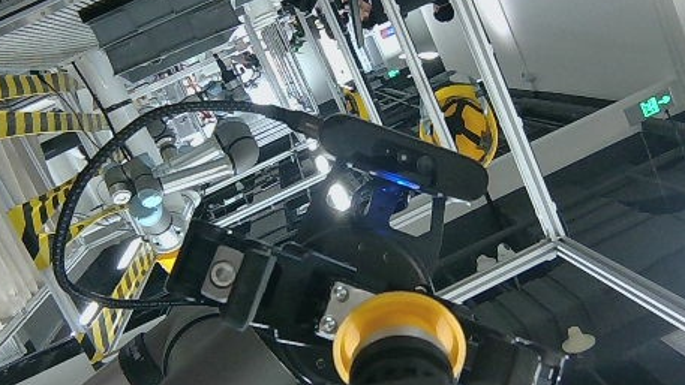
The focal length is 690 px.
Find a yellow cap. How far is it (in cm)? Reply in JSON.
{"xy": [394, 312], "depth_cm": 19.8}
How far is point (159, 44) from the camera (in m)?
2.193
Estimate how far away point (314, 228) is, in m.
0.329
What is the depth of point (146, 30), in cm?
217.8
